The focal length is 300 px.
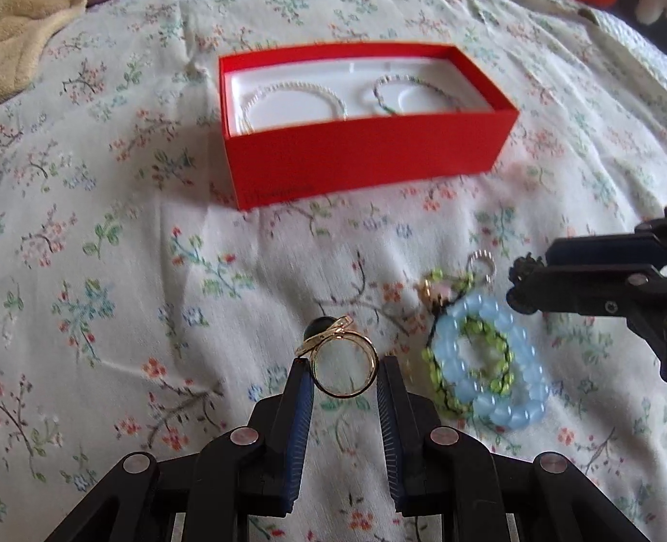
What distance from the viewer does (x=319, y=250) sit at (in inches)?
7.51

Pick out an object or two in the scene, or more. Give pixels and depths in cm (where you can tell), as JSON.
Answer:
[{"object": "green bead bracelet", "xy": [485, 354]}, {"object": "small silver ring", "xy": [483, 260]}, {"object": "pearl bracelet", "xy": [295, 99]}, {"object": "open red box", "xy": [362, 164], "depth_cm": 20.0}, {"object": "gold ring", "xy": [345, 366]}, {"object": "thin green-and-silver bracelet", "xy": [411, 92]}]

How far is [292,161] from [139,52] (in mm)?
255

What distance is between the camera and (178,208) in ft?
0.634

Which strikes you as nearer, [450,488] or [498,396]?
[450,488]

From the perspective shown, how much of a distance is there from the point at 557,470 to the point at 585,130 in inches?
13.90

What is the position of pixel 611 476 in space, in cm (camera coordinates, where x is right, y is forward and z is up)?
(15.2, 12.5, -11.5)

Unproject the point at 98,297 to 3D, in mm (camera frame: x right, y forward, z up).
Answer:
(-130, 165, -14)

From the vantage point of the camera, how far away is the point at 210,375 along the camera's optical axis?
151 mm

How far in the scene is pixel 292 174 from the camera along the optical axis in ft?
0.629

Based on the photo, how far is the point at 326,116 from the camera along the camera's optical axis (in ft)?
0.666

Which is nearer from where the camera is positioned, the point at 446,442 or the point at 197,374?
the point at 446,442

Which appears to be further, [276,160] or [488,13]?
[488,13]

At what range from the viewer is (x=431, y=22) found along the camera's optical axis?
13.19 inches

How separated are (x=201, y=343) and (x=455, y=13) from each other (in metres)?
0.459

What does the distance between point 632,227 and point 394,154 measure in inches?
8.49

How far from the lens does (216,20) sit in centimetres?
28.7

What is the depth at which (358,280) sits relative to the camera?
0.183m
